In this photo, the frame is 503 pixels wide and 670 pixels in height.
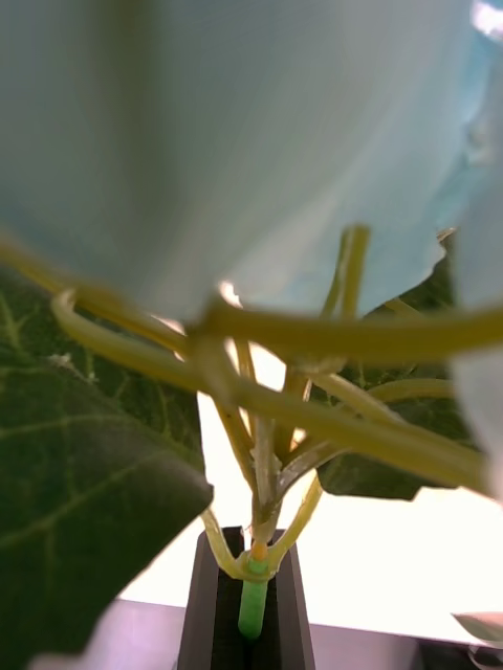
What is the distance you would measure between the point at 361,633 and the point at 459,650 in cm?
11.1

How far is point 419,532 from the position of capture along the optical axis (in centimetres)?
40.6

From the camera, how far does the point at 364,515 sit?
407 millimetres

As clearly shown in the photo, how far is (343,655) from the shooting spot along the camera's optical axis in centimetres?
49.4

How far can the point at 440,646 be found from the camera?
46.8 centimetres

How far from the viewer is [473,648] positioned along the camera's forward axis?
460mm

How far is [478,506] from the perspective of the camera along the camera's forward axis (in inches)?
15.15

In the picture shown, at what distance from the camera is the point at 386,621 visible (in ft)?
1.519

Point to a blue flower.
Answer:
[211,136]

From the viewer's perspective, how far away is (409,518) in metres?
0.401

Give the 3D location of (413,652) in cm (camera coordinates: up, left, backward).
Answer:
(-37.4, -19.3, -47.7)

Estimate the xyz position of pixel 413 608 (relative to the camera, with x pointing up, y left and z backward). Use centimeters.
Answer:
(-30.3, -18.1, -44.9)
